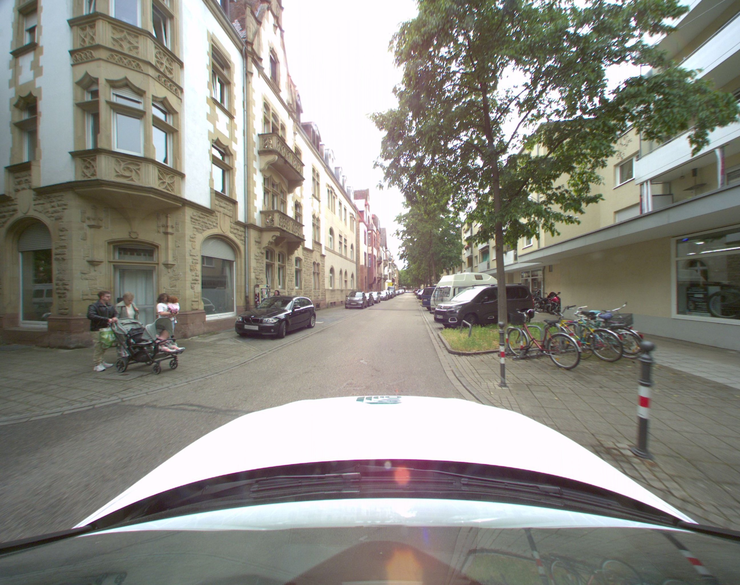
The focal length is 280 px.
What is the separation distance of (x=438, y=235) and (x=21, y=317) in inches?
1155

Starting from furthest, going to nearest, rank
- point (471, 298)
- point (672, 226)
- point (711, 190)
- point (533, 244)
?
1. point (533, 244)
2. point (471, 298)
3. point (672, 226)
4. point (711, 190)

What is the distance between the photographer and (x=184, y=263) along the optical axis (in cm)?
925

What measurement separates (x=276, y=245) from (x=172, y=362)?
9558 mm

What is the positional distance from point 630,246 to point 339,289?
894 inches

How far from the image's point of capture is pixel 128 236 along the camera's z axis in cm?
844

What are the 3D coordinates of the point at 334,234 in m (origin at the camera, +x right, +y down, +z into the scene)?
(-3.96, -5.46, 27.16)

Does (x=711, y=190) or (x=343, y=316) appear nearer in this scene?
(x=711, y=190)

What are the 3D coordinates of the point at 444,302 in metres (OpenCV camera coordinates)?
(3.02, 0.52, 12.05)

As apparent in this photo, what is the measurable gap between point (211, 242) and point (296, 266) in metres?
8.26

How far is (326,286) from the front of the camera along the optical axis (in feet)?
80.2

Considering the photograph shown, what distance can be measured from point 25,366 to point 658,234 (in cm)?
1624

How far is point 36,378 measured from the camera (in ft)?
17.5

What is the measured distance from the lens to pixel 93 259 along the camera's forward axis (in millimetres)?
7898

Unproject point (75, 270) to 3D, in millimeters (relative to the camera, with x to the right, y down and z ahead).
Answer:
(-8462, -561, 7825)

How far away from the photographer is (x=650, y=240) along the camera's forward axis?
28.7 ft

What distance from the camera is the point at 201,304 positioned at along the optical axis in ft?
32.5

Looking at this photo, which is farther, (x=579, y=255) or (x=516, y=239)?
(x=579, y=255)

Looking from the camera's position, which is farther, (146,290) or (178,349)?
(146,290)

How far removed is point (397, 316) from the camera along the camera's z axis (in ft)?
59.3

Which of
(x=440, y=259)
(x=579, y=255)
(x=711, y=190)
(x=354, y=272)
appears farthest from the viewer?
(x=354, y=272)

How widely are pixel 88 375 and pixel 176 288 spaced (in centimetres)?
401

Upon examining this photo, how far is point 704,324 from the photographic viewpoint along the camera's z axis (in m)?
7.16
